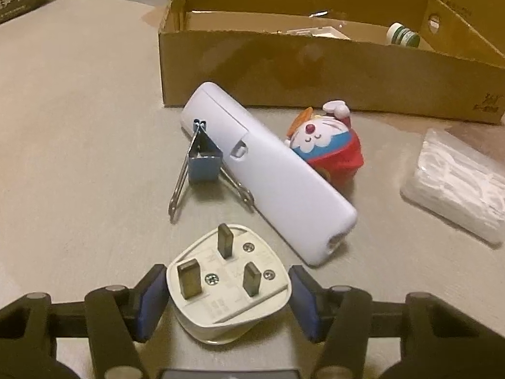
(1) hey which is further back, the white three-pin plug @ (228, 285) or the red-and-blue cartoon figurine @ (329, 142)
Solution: The red-and-blue cartoon figurine
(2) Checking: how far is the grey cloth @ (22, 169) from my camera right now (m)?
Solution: 0.229 m
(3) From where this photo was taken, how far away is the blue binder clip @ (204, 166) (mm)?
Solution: 203 mm
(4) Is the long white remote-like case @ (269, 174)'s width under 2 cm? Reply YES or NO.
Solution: NO
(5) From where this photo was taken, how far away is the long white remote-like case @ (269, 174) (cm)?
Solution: 20.4 cm
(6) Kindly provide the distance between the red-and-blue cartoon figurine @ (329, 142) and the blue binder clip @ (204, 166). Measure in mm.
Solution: 72 mm
